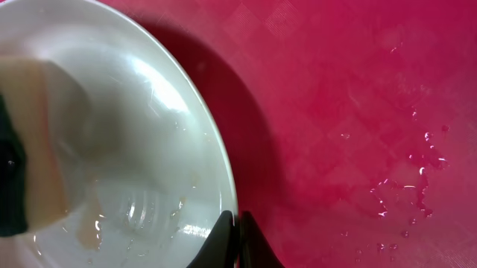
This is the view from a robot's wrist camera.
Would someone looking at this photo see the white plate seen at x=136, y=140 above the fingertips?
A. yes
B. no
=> A
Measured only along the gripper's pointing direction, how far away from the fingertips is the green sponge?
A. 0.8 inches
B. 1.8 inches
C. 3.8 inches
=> A
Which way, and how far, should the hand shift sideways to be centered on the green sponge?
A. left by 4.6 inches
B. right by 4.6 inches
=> A
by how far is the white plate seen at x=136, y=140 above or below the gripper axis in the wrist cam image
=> Up by 0.8 inches.
